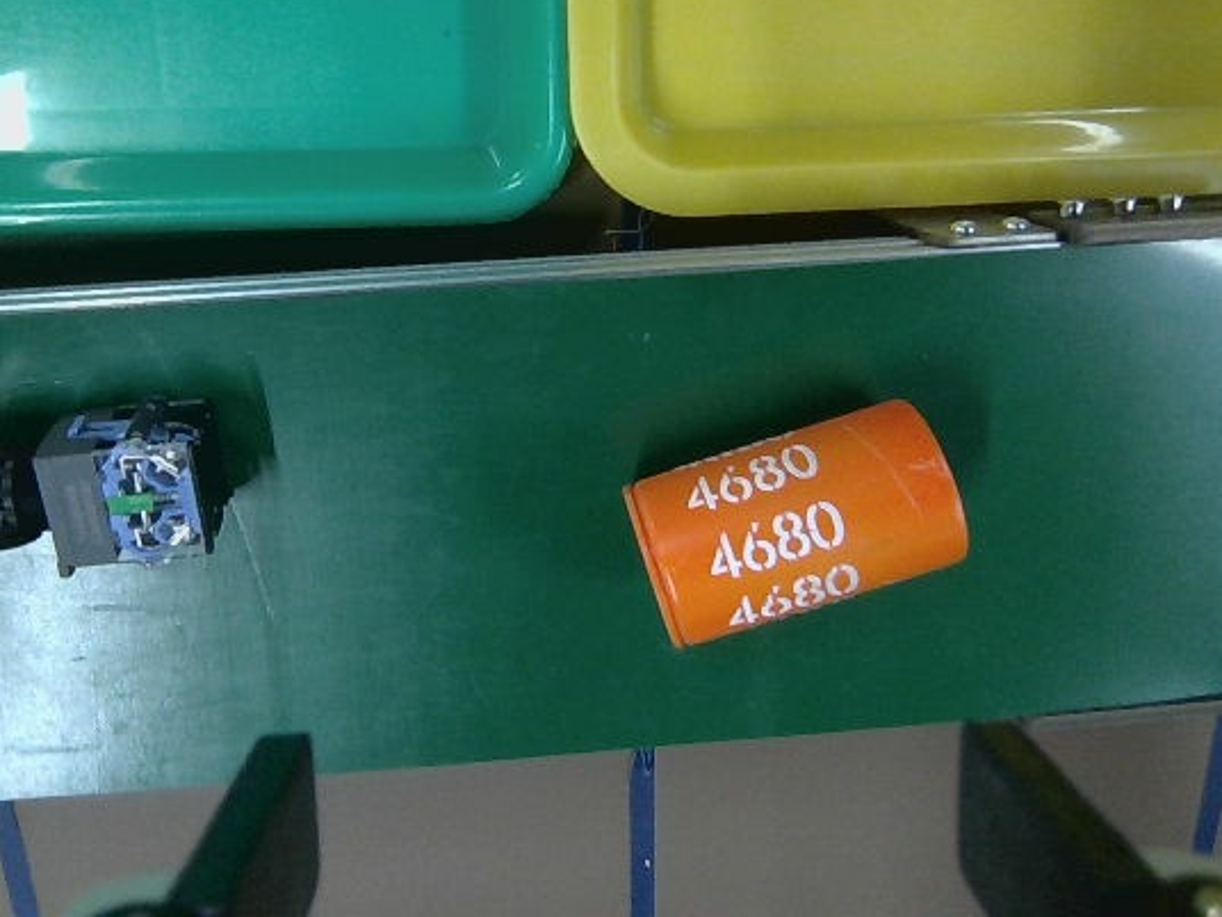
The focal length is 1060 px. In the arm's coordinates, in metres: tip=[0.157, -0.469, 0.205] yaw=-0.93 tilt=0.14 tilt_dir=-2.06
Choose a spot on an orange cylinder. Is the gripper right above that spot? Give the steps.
Orange cylinder: pixel (792, 523)
Spot straight below the gripper: (565, 461)
Offset right in the picture ≈ 0.056 m
Offset up in the picture ≈ -0.008 m
Picture right, in the arm's axes = (cos(yaw), sin(yaw)) = (cos(-0.93), sin(-0.93)) = (0.598, -0.802)
Picture up, in the arm's axes = (-sin(yaw), cos(yaw)) = (0.802, 0.598)
Move = offset right × picture right + offset up × picture up = 0.056 × (0.598, -0.802) + (-0.008) × (0.802, 0.598) = (0.027, -0.050) m
Goal = tip + move = (0.157, -0.469) + (0.027, -0.050) = (0.184, -0.519) m
Distance to move = √(0.027² + (-0.050)²) = 0.057 m
Lined up (within 0.02 m)? 0.057 ≥ 0.02, so no
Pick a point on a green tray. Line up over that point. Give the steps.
Green tray: pixel (94, 26)
Spot straight below the gripper: (565, 461)
Offset right in the picture ≈ -0.135 m
Offset up in the picture ≈ 0.122 m
Picture right, in the arm's axes = (cos(yaw), sin(yaw)) = (cos(-0.93), sin(-0.93)) = (0.598, -0.802)
Picture up, in the arm's axes = (-sin(yaw), cos(yaw)) = (0.802, 0.598)
Move = offset right × picture right + offset up × picture up = -0.135 × (0.598, -0.802) + 0.122 × (0.802, 0.598) = (0.017, 0.181) m
Goal = tip + move = (0.157, -0.469) + (0.017, 0.181) = (0.174, -0.288) m
Distance to move = √(0.017² + 0.181²) = 0.182 m
Lined up to begin with (within 0.02 m)? 0.182 ≥ 0.02, so no
